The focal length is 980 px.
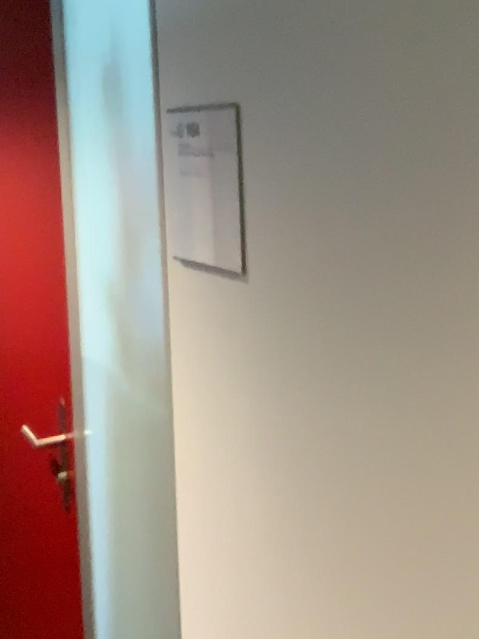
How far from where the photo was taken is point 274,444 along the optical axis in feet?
3.93

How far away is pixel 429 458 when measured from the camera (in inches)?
35.8

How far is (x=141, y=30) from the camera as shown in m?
1.43

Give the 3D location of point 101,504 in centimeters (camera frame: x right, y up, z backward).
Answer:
(-25, -33, -186)

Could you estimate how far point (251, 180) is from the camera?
3.81 feet

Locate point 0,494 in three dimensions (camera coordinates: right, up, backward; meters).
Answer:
(-0.60, -0.44, -2.61)

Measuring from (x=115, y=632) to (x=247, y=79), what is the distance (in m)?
1.18

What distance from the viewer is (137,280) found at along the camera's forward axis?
5.20 feet

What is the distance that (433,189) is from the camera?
85 cm

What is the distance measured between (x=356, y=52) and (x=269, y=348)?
39 cm

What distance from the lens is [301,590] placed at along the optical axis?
3.86ft

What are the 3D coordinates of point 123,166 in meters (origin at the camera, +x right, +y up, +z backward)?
(-0.18, 0.24, -1.56)

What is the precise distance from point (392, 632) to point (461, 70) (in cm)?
55

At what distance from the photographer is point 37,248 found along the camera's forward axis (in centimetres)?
216

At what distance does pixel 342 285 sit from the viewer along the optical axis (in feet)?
3.31
